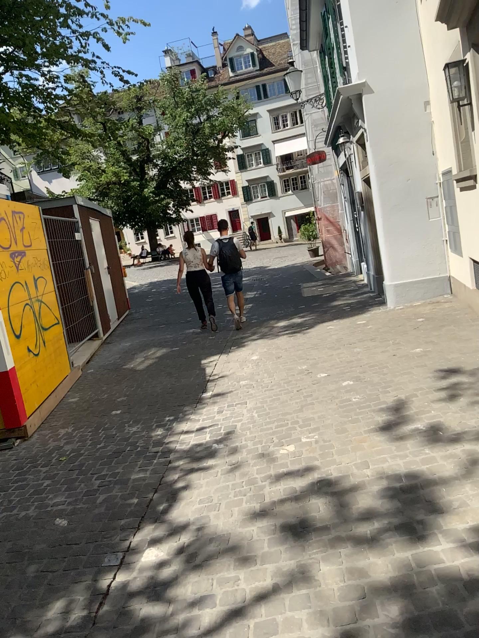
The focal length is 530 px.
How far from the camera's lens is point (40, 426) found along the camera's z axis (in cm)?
485

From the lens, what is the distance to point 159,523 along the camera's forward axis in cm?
286

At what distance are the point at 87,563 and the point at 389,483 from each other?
154 centimetres

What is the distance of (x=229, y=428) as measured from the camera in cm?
405

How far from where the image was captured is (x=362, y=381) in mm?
4309

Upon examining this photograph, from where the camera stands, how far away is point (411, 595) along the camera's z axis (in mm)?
1900

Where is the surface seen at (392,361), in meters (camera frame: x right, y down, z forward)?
(1.31, 0.38, 4.61)

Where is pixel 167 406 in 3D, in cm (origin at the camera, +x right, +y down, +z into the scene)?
(-67, 82, 491)

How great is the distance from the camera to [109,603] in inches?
90.1

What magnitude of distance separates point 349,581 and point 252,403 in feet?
8.15

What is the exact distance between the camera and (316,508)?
2.62m

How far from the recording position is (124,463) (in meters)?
3.75

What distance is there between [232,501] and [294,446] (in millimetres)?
678

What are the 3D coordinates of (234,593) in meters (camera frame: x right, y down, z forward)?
(-0.02, 1.12, 2.15)

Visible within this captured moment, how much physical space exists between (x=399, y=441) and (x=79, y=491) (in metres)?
2.02

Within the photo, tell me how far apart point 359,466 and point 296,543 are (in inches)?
28.1

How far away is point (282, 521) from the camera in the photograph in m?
2.59
